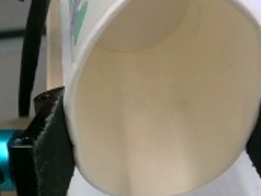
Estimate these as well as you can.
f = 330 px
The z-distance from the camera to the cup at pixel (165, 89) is 0.143 m.
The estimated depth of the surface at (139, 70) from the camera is 0.155 m.
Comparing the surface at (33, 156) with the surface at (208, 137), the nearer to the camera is the surface at (33, 156).
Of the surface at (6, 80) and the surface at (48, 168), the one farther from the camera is the surface at (6, 80).
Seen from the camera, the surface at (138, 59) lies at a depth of 0.160 m.
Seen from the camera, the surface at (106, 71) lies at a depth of 0.152 m.
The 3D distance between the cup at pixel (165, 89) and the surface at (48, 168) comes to 0.075 m.
